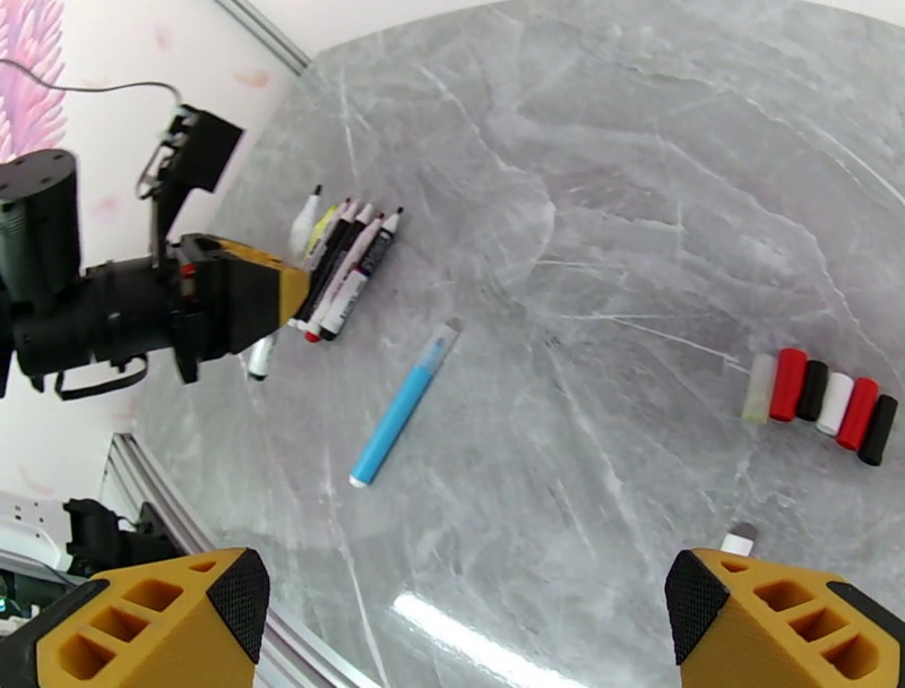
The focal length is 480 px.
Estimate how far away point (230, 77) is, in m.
0.635
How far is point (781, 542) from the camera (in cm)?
19.6
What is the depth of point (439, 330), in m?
0.344
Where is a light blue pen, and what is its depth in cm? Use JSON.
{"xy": [390, 426], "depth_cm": 33.3}
